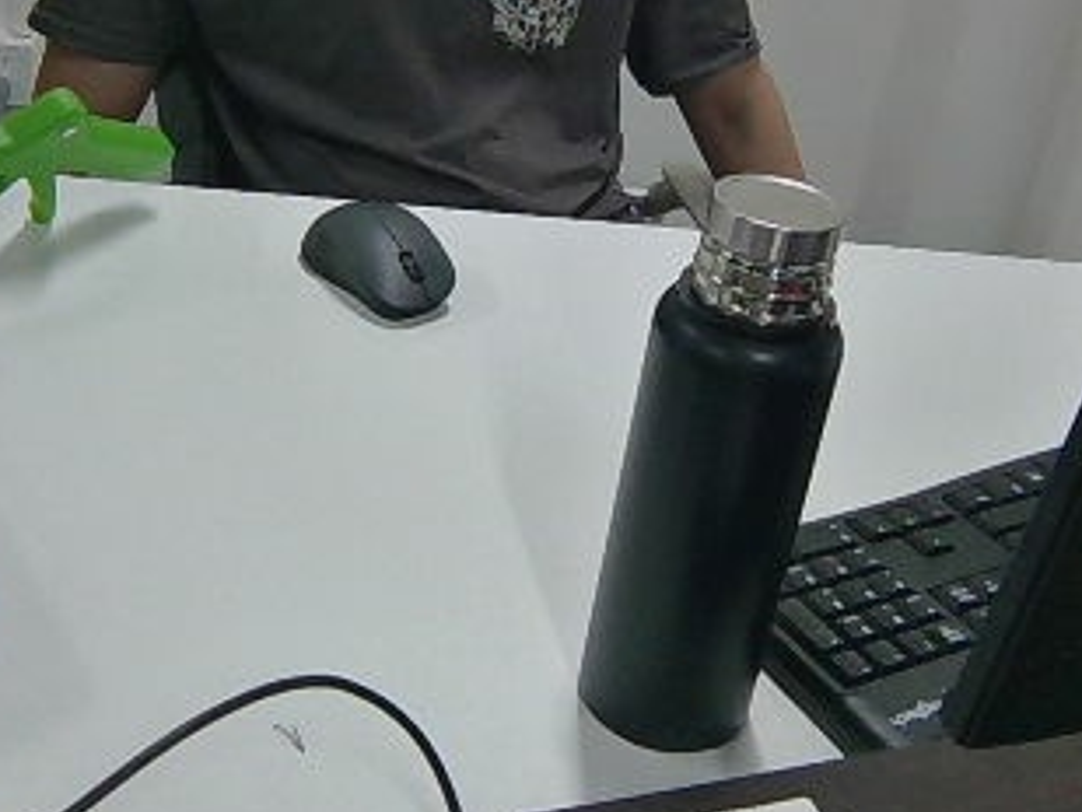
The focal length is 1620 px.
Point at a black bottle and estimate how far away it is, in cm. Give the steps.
Position in the image: (744, 344)
Edge pixels: (627, 440), (807, 485)
Span in pixels = sqrt((807 - 627)^2 + (485 - 440)^2) = 186 px
True span: about 6.8 cm
Depth = focal length * true span / span in pixels = 1620 * 6.8 / 186 = 59.2 cm
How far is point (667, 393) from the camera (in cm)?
57.7
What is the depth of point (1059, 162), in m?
2.147
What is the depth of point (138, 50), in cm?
124.9
